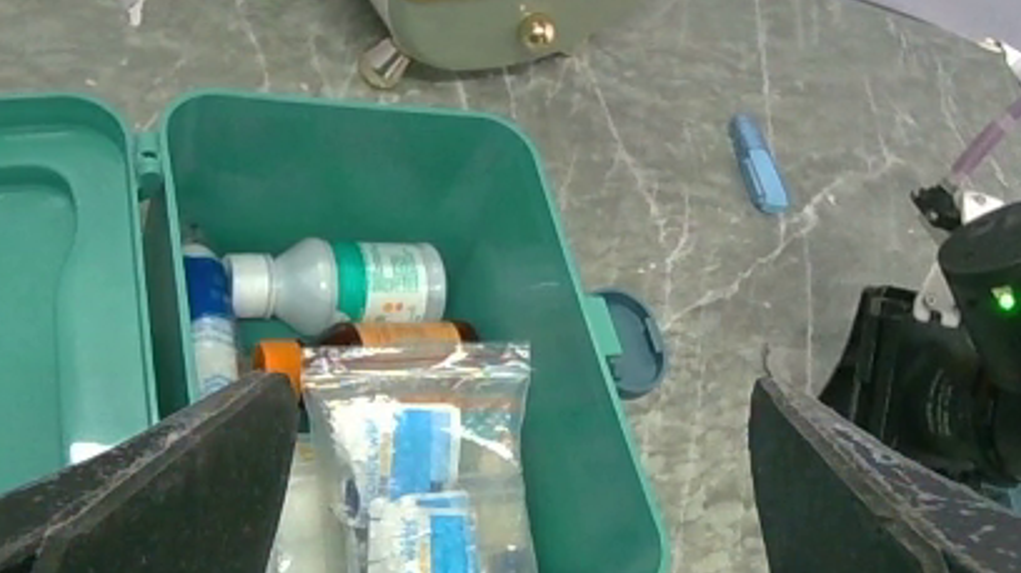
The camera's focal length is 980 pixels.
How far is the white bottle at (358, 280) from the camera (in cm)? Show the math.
Physical span ≈ 9.7 cm
Edges: (233, 297), (444, 269)
Apparent span = sqrt((444 - 233)^2 + (297 - 269)^2) = 213 px
Distance = focal length * physical span / apparent span = 980 * 9.7 / 213 = 44.6 cm
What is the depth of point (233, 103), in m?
0.373
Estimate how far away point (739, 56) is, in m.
0.782
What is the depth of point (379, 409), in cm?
37.6
